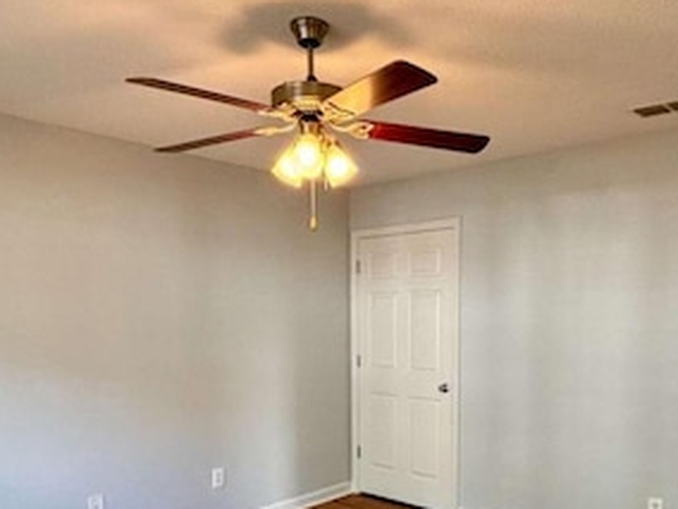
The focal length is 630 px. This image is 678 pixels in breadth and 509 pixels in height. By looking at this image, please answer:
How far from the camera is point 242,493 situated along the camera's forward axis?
408 cm

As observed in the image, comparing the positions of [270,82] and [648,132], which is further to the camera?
[648,132]

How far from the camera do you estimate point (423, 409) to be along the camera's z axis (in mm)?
4330

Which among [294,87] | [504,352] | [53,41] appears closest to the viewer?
[294,87]

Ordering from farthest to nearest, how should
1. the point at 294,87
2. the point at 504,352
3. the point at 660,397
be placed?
the point at 504,352, the point at 660,397, the point at 294,87

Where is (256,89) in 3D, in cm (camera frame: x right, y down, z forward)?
(-33, -66, 288)

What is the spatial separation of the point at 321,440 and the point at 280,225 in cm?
160

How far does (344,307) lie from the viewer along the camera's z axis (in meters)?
4.89

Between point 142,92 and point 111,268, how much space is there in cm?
112

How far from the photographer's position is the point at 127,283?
12.2 feet

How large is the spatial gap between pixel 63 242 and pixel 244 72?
1.49 m

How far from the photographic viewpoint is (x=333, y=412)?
4696 millimetres

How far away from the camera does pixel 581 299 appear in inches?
141

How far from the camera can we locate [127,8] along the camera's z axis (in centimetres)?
220

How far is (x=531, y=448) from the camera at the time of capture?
371cm

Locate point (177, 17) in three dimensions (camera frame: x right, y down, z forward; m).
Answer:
(-0.50, -0.72, 2.24)

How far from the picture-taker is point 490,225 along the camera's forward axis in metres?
4.08

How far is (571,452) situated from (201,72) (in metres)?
2.79

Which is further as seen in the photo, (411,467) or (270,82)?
(411,467)

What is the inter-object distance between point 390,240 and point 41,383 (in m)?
2.46

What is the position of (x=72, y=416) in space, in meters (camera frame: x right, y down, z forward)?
(-1.42, 0.90, 3.41)

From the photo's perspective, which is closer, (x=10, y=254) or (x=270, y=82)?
(x=270, y=82)

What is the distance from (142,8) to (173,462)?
102 inches
